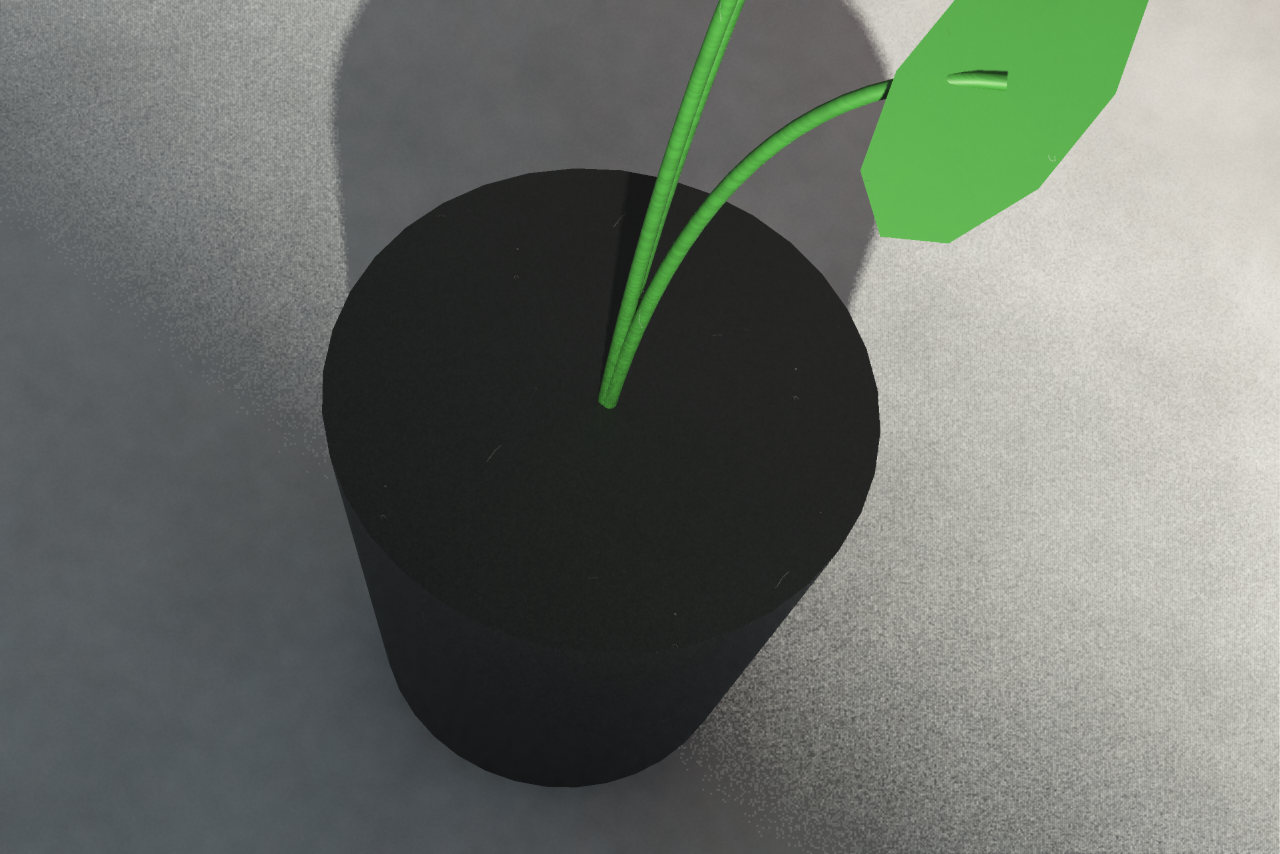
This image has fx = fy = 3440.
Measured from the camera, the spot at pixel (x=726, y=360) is 35.0 inches away.
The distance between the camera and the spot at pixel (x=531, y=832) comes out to 37.7 inches.
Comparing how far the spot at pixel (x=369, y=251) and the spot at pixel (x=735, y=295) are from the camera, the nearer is the spot at pixel (x=735, y=295).
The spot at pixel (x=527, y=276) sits 35.3 inches from the camera.
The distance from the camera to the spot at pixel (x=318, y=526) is 39.3 inches.
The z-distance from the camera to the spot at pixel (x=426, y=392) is 34.5 inches.
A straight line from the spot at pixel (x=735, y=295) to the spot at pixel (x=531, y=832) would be 6.6 inches long.
